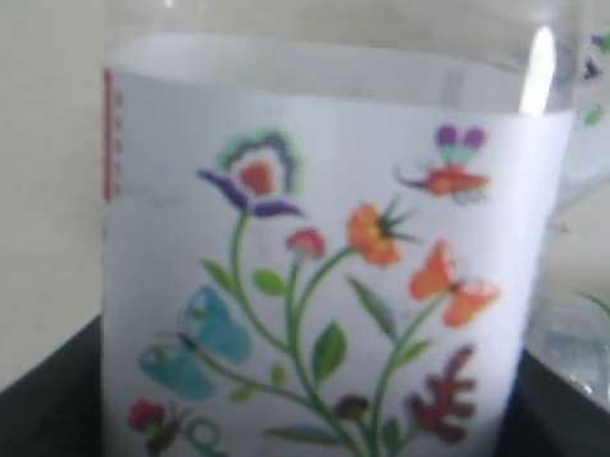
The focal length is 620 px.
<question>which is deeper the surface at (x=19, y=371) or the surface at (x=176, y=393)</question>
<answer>the surface at (x=19, y=371)</answer>
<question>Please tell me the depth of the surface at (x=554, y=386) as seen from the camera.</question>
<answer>~9.0 cm</answer>
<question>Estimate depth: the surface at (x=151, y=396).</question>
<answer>~7.6 cm</answer>
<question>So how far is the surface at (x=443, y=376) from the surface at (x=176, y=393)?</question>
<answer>~3.1 cm</answer>
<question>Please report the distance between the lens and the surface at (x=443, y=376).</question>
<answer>~7.4 cm</answer>
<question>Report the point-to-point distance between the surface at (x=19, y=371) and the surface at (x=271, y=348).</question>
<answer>~22.9 cm</answer>
